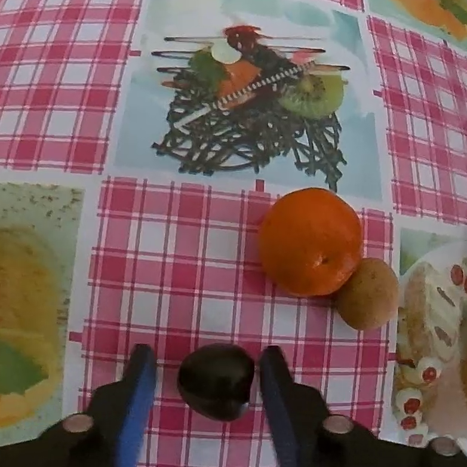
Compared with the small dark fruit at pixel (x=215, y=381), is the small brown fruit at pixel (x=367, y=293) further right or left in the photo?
Right

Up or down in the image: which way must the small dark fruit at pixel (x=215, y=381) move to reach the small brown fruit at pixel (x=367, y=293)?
Up

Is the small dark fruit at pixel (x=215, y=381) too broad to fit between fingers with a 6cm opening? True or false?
False

